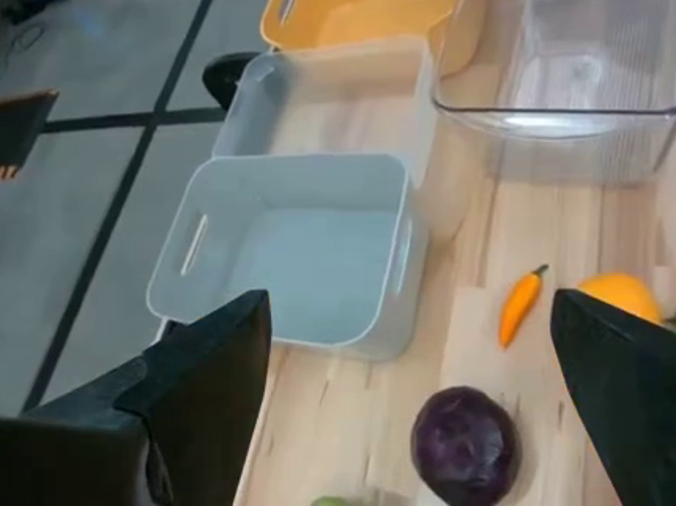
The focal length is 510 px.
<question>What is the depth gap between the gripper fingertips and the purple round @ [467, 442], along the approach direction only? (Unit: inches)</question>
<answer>5.3</answer>
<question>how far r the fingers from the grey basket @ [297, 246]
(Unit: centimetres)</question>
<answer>35.6</answer>
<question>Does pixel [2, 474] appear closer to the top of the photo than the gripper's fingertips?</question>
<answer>no</answer>
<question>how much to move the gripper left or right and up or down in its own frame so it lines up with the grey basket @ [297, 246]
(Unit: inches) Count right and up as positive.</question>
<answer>(-2.8, -4.6)</answer>
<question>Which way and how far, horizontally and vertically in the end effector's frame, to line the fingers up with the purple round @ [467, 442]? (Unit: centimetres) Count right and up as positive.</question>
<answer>(4.8, -15.8)</answer>
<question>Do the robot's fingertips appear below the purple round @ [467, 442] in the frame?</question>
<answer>no</answer>
